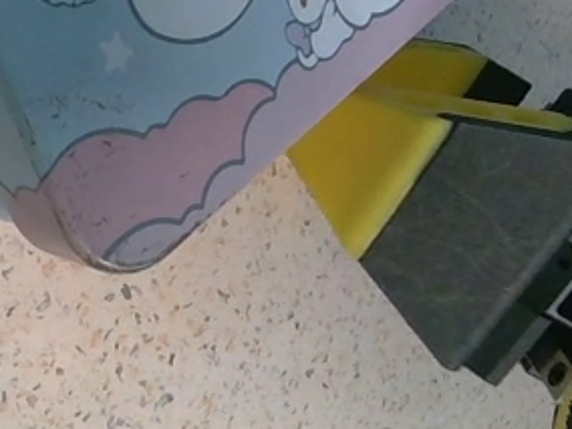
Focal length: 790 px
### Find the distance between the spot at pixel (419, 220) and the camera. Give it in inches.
The depth is 7in.

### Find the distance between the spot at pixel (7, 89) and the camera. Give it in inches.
The depth is 4in.

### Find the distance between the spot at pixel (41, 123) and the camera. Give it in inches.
The depth is 4in.

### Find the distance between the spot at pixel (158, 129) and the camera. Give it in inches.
The depth is 5in.

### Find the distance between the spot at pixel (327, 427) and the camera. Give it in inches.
The depth is 12in.

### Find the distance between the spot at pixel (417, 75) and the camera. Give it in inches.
The depth is 9in.

